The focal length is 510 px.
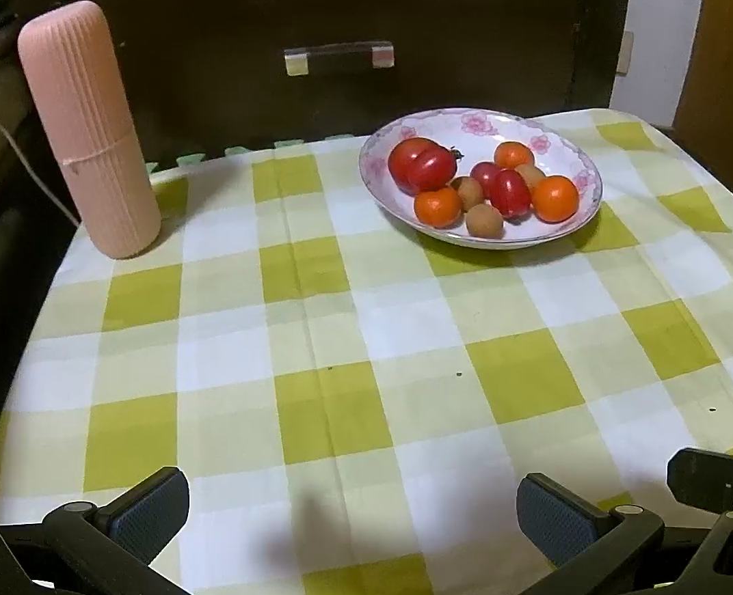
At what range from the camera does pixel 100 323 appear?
30.8 cm

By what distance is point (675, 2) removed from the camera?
733 millimetres

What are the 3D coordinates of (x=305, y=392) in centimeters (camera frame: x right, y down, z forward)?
(-3.3, 5.1, 27.2)

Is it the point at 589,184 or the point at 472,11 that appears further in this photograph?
the point at 472,11

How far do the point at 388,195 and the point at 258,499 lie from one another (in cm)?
23.2

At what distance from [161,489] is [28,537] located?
44mm

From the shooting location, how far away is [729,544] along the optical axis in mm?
67

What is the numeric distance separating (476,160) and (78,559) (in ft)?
1.337

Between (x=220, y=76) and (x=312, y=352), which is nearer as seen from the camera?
(x=312, y=352)

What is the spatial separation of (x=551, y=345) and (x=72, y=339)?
1.001ft

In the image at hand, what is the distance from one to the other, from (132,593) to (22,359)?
290mm

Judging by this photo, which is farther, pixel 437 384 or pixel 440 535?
pixel 437 384

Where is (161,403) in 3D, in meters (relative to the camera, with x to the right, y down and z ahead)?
(-0.115, 0.057, 0.265)

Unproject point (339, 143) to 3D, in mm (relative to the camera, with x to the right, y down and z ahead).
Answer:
(-24, -140, 449)

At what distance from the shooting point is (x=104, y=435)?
0.248 m

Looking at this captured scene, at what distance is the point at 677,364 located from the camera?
10.92 inches

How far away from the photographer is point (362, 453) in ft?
0.806

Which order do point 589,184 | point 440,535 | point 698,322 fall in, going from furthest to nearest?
point 589,184
point 698,322
point 440,535

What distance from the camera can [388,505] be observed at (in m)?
0.226

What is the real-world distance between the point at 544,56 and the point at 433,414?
0.361 m

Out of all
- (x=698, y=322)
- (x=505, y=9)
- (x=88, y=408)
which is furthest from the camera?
(x=505, y=9)

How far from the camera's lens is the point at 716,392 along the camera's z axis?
261 mm

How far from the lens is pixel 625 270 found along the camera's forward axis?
335mm
